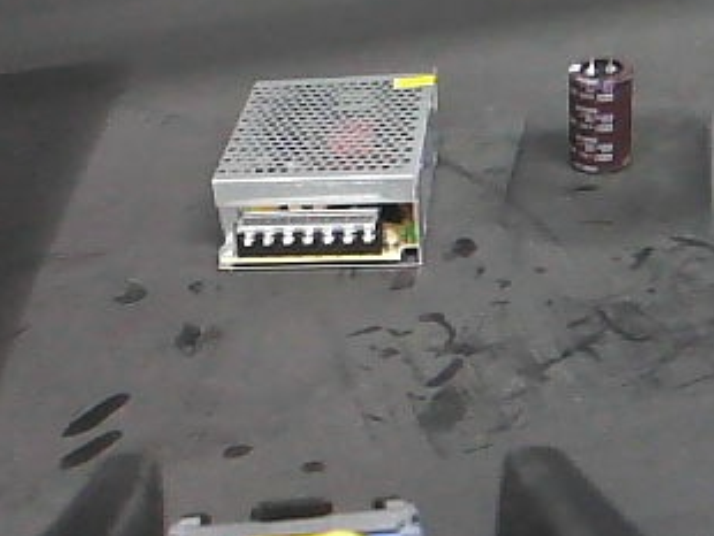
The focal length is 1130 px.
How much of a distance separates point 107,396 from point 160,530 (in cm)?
36.7

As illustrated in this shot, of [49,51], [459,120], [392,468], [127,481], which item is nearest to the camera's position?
[127,481]

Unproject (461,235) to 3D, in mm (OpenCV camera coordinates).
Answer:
(49, -15, 539)

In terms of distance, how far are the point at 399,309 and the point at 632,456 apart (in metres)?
0.128

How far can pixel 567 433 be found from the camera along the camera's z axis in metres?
0.422

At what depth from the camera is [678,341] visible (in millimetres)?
457

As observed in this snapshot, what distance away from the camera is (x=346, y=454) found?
425 millimetres

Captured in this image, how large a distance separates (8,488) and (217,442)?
0.264ft

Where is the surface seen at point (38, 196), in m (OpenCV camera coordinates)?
(-0.175, -0.039, 0.619)

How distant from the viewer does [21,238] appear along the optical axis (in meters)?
0.585

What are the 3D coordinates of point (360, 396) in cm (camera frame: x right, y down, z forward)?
(0.1, 5.1, 45.1)

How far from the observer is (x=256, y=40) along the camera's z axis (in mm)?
764

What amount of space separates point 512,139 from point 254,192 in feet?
0.524

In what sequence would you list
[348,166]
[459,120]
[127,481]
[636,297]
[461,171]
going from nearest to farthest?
1. [127,481]
2. [636,297]
3. [348,166]
4. [461,171]
5. [459,120]

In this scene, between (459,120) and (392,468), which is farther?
(459,120)

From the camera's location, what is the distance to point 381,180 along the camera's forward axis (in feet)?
1.685

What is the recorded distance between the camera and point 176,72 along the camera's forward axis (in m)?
0.736

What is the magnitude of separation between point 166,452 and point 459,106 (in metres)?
0.298

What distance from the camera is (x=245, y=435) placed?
0.441 meters

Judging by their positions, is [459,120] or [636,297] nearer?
[636,297]

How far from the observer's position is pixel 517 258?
0.517 m

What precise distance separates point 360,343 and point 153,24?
419 millimetres
